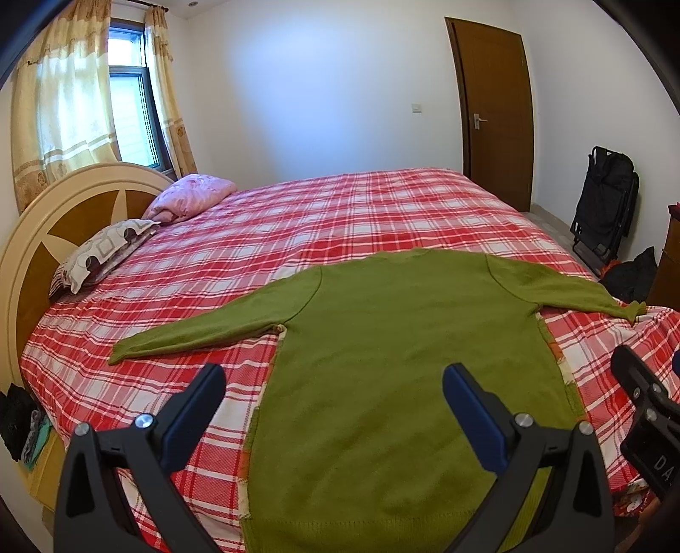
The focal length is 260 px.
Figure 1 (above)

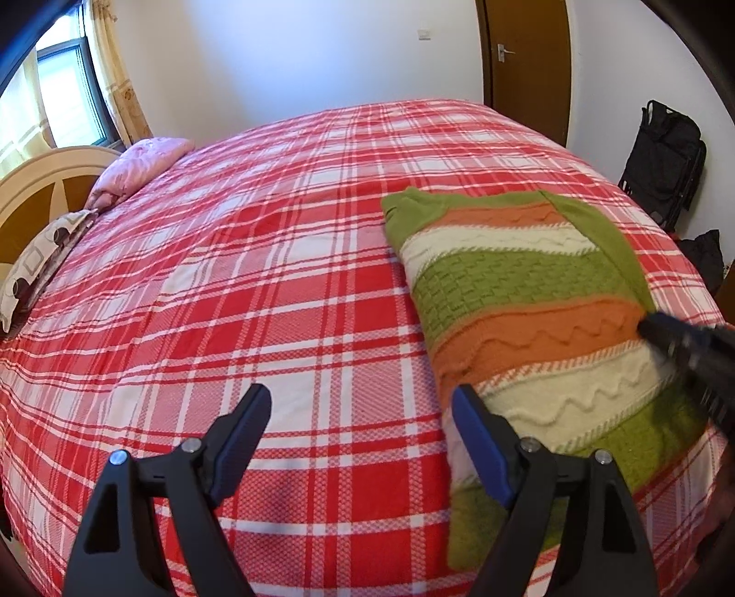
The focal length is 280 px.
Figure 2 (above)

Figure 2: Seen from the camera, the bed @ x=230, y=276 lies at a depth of 10.7 inches.
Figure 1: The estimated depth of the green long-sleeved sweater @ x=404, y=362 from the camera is 12.4 inches.
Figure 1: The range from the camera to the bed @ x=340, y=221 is 29.3 inches.
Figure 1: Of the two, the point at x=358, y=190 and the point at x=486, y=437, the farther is the point at x=358, y=190.
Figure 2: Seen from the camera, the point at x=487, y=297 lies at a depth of 5.6 inches.
